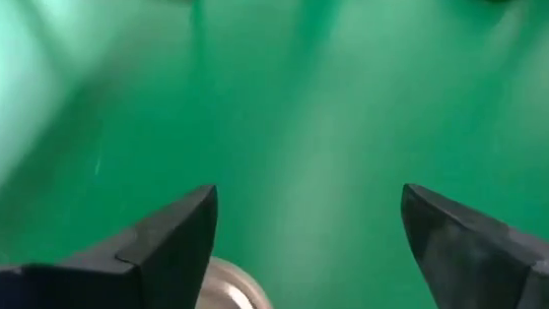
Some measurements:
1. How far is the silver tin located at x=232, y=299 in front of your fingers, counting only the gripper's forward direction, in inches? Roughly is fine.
1 inch.
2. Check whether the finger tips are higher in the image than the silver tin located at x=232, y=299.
Yes.
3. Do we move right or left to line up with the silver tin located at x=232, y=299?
Left.
